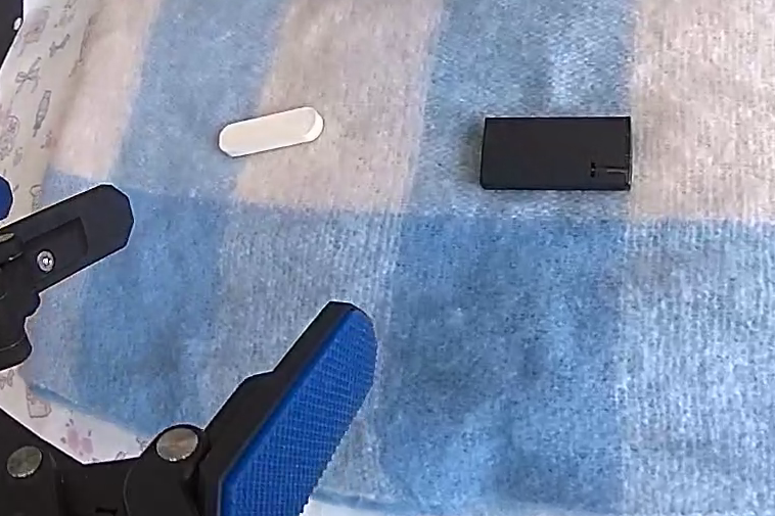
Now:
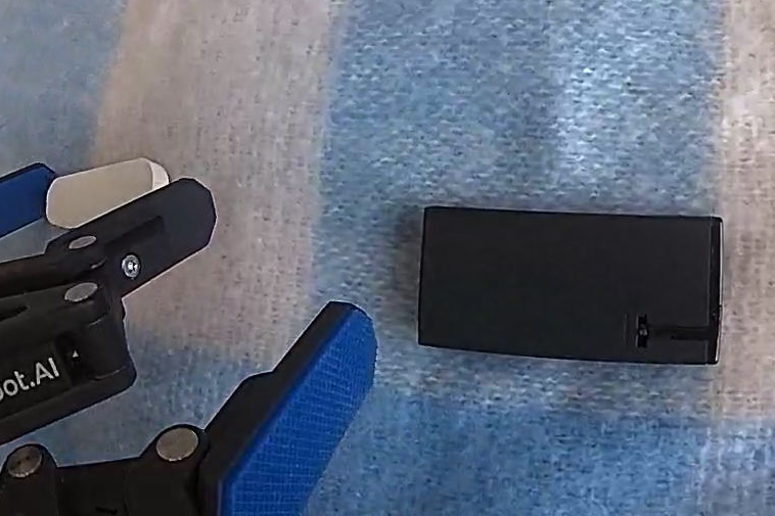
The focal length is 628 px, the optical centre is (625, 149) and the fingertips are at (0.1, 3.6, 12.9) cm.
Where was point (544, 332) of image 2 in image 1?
[544, 176]
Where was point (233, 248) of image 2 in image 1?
[367, 152]
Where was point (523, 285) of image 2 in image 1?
[534, 153]
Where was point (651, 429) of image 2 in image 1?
[598, 225]
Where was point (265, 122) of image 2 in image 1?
[392, 84]
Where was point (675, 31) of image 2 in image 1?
[609, 35]
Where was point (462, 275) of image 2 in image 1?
[503, 150]
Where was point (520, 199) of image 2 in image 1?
[533, 115]
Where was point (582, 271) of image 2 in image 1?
[563, 145]
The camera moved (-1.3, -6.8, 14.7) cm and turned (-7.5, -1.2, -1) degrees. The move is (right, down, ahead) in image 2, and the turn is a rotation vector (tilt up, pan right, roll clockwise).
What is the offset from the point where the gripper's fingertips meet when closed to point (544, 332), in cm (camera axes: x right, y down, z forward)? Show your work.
Match in image 1: (544, 176)
Lens distortion: small
Without the rotation = (544, 176) rotated by (7.5, 1.2, 1) degrees = (557, 92)
Shift in y = 92 - 332 = -240 px
Pixels from centre = 92 - 149 = -57 px
Depth = (focal length × move down - pixels from centre × move ahead) / shift = (628 × (-6.8) - (-57) × 14.7) / (-240) = (-4270.4 - (-837.9)) / (-240) = -3432.5 / (-240) = 14.3 cm
Right of the camera = (x - centre x) × depth / focal length = (544 - 625) × 14.3 / 628 = -1.8 cm
Down from the camera = (y - centre y) × depth / focal length = (332 - 149) × 14.3 / 628 = 4.2 cm
Offset = (right, down, depth) - fingertips = (-1.8, 4.2, 14.3) - (0.1, 3.6, 12.9) = (-1.9, 0.6, 1.4) cm
Between the fingers? maybe
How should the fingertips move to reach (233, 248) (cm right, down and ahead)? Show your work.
Match in image 1: (367, 152)
Lens distortion: too large to triangulate
Depth by eye ≈ 14.9 cm
Right of the camera ≈ -11.0 cm
Down from the camera ≈ 2.8 cm
Offset = (right, down, depth) - fingertips = (-11.0, 2.8, 14.9) - (0.1, 3.6, 12.9) = (-11.1, -0.8, 2.0) cm
Between the fingers? no
